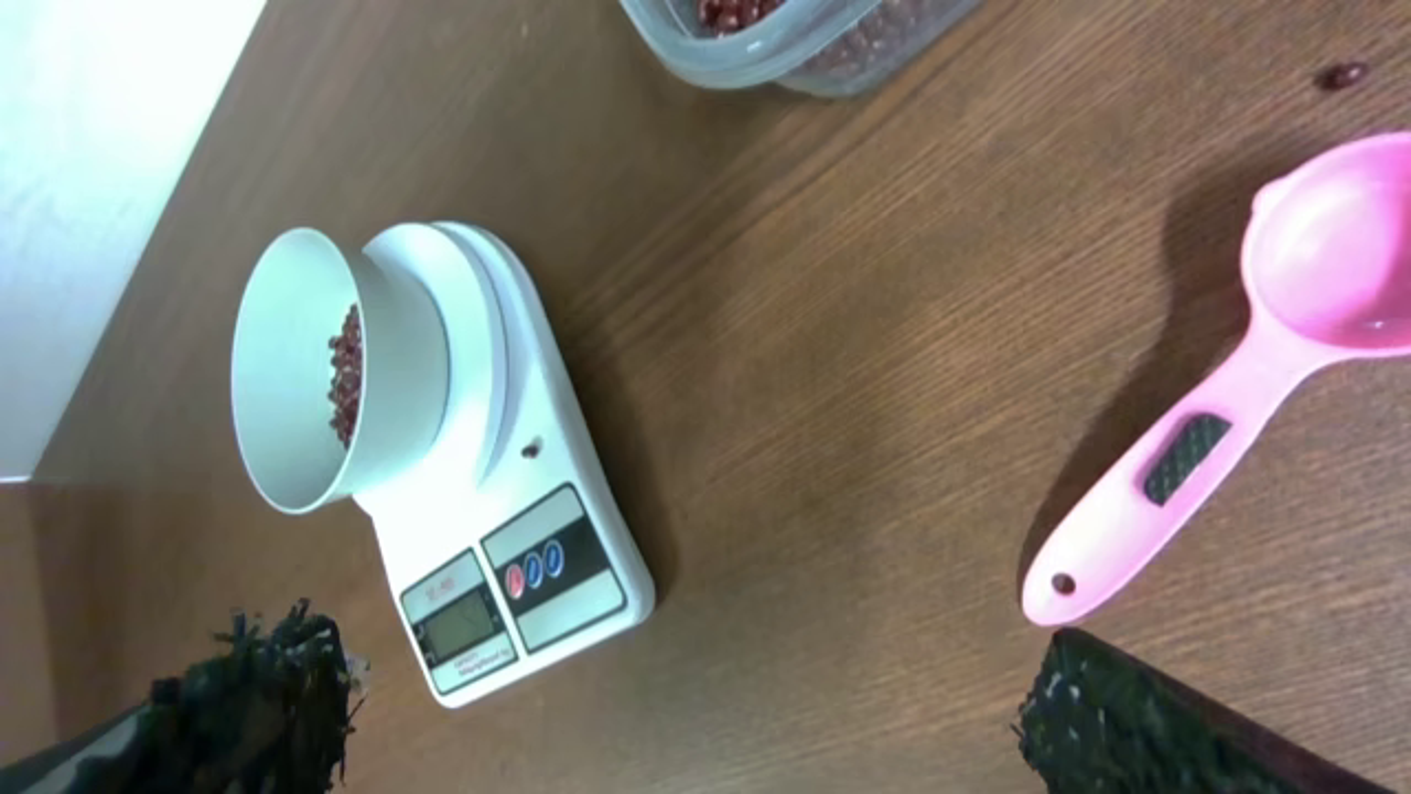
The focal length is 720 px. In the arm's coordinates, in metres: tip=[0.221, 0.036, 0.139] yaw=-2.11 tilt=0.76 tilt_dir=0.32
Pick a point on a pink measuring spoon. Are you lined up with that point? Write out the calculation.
Pink measuring spoon: at (1326, 256)
Spot straight below the gripper: (993, 527)
Gap right in the picture ≈ 0.077 m
Gap up in the picture ≈ 0.072 m
Picture right, in the arm's axes = (cos(yaw), sin(yaw)) = (cos(-2.11), sin(-2.11)) = (-0.513, -0.858)
Picture up, in the arm's axes = (-sin(yaw), cos(yaw)) = (0.858, -0.513)
Move = gap right × picture right + gap up × picture up = 0.077 × (-0.513, -0.858) + 0.072 × (0.858, -0.513) = (0.022, -0.103) m
New position = tip + move = (0.221, 0.036) + (0.022, -0.103) = (0.243, -0.067) m
Length of the move = √(0.022² + (-0.103)²) = 0.105 m
Lined up (within 0.02 m)? 0.105 ≥ 0.02, so no
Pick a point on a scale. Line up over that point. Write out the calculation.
Scale: at (516, 572)
Spot straight below the gripper: (993, 527)
Gap right in the picture ≈ -0.193 m
Gap up in the picture ≈ -0.033 m
Picture right, in the arm's axes = (cos(yaw), sin(yaw)) = (cos(-2.11), sin(-2.11)) = (-0.513, -0.858)
Picture up, in the arm's axes = (-sin(yaw), cos(yaw)) = (0.858, -0.513)
Move = gap right × picture right + gap up × picture up = -0.193 × (-0.513, -0.858) + (-0.033) × (0.858, -0.513) = (0.071, 0.183) m
New position = tip + move = (0.221, 0.036) + (0.071, 0.183) = (0.292, 0.219) m
Length of the move = √(0.071² + 0.183²) = 0.196 m
Lined up to begin with (within 0.02 m)? 0.196 ≥ 0.02, so no
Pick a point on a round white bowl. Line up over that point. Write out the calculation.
Round white bowl: at (311, 279)
Spot straight below the gripper: (993, 527)
Gap right in the picture ≈ -0.282 m
Gap up in the picture ≈ 0.098 m
Picture right, in the arm's axes = (cos(yaw), sin(yaw)) = (cos(-2.11), sin(-2.11)) = (-0.513, -0.858)
Picture up, in the arm's axes = (-sin(yaw), cos(yaw)) = (0.858, -0.513)
Move = gap right × picture right + gap up × picture up = -0.282 × (-0.513, -0.858) + 0.098 × (0.858, -0.513) = (0.229, 0.192) m
New position = tip + move = (0.221, 0.036) + (0.229, 0.192) = (0.450, 0.228) m
Length of the move = √(0.229² + 0.192²) = 0.299 m
Lined up to begin with (within 0.02 m)? 0.299 ≥ 0.02, so no
